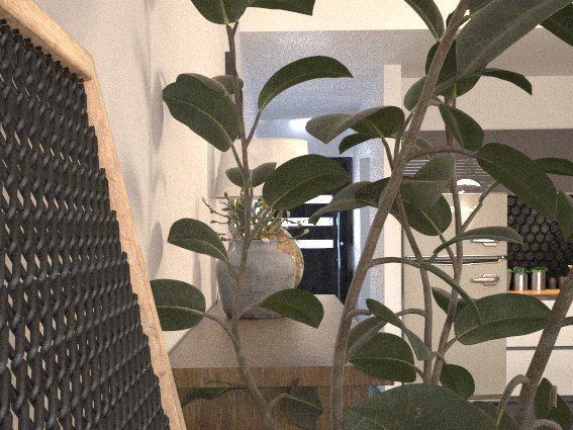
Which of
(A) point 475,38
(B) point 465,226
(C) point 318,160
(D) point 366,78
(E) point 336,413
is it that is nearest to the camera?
(A) point 475,38

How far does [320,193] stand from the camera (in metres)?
1.81

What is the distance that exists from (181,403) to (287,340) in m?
0.43

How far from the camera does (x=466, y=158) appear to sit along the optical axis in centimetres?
752

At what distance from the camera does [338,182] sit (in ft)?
5.82

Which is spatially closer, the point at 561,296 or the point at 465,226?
the point at 561,296

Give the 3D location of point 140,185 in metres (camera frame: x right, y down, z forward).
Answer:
(-0.26, -0.05, 1.63)

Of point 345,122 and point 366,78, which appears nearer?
point 345,122

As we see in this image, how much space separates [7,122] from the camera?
1.89ft

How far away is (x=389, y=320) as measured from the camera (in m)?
1.11

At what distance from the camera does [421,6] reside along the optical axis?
1597 mm

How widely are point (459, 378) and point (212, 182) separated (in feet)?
6.38

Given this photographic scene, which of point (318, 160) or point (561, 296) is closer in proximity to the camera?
point (561, 296)

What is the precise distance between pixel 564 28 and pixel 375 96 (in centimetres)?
669

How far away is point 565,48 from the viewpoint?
6.69 metres

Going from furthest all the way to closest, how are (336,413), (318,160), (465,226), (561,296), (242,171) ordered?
(242,171)
(318,160)
(465,226)
(336,413)
(561,296)

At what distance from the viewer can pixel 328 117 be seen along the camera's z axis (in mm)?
1277

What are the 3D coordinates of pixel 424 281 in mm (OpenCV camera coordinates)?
(227, 109, 1464)

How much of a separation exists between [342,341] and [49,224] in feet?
2.13

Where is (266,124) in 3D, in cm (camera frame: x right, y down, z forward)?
(-24, -104, 1063)

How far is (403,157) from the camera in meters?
1.21

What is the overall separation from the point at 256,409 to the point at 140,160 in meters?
0.52

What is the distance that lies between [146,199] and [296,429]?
1.74 ft
